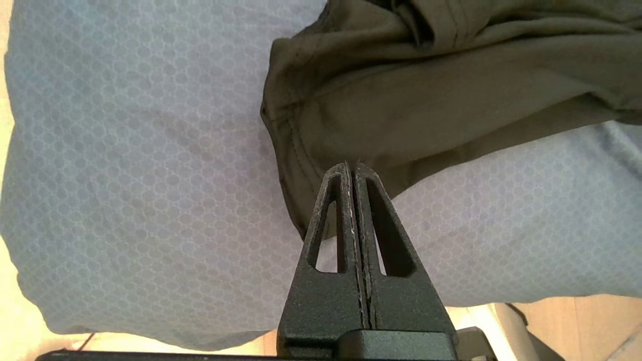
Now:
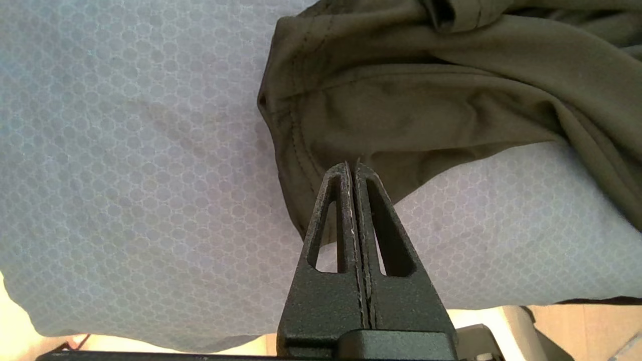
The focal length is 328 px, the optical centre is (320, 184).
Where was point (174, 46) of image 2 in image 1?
[185, 61]
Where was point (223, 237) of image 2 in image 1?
[228, 236]
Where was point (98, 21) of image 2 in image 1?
[115, 38]
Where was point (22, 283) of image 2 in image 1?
[38, 280]
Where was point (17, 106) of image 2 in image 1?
[40, 114]
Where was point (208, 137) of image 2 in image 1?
[215, 143]
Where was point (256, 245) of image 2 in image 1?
[258, 243]
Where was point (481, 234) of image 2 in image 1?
[467, 233]
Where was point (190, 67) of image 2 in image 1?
[199, 80]
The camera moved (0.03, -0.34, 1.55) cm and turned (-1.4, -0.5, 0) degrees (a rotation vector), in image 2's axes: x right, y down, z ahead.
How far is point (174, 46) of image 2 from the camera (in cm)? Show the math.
In image 1: (185, 61)
Lens distortion: small
With the camera's turn undone = (185, 61) rotated by (1.4, 0.5, 0) degrees = (187, 52)
Shift in x = 187 - 174 = 13 px
Pixels from centre = 187 - 320 = -133 px
Depth = (focal length · move right - pixels from centre · move ahead) / shift = (328 · 0.03 - (-133) · 1.55) / 13 = (9.84 - (-206.15)) / 13 = 215.99 / 13 = 16.6 cm
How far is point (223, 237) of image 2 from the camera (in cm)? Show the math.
In image 1: (228, 236)
Lens distortion: small
With the camera's turn undone = (228, 236) rotated by (1.4, 0.5, 0) degrees = (231, 228)
Shift in y = 228 - 237 = -9 px, too small to triangulate
Depth by eye ≈ 18.0 cm
